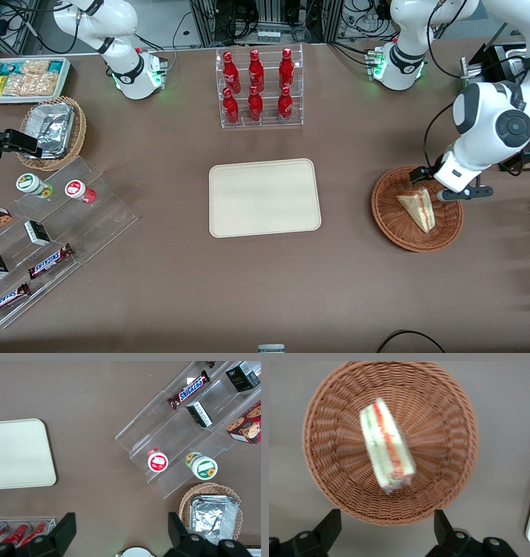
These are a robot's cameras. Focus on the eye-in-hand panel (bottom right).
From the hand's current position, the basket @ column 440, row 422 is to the right.
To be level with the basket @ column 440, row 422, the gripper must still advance 14.7 cm.
